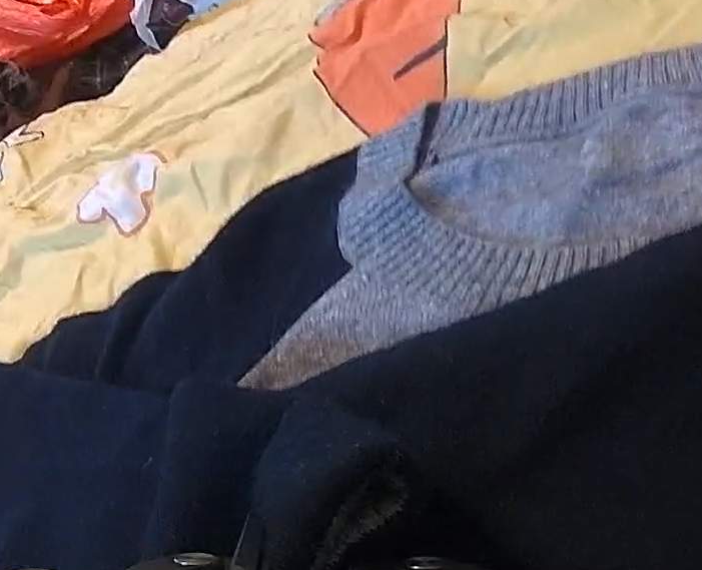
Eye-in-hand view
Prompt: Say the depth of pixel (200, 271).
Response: Somewhere near 0.270m.

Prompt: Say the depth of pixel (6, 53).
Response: Somewhere near 0.738m.

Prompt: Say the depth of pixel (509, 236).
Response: Somewhere near 0.209m.

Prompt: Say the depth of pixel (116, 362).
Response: Somewhere near 0.278m.

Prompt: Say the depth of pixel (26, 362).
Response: Somewhere near 0.321m.

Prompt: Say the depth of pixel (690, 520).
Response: Somewhere near 0.124m.

